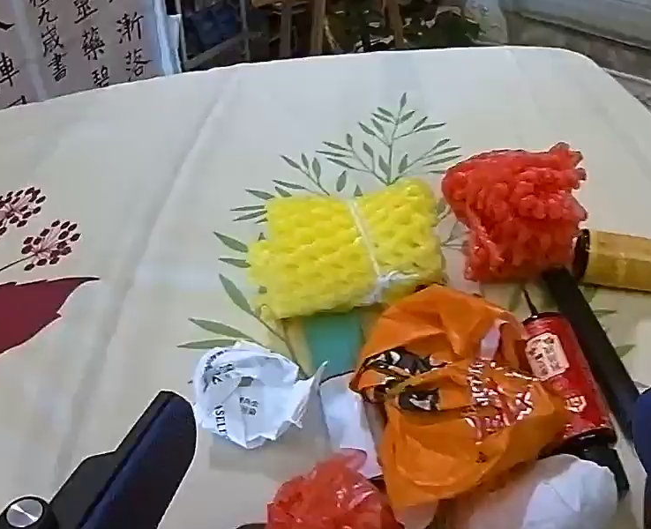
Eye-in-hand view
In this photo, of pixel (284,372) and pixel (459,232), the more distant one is pixel (459,232).
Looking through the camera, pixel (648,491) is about 14.5 centimeters away.
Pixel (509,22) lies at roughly 159.0 centimeters from the camera.
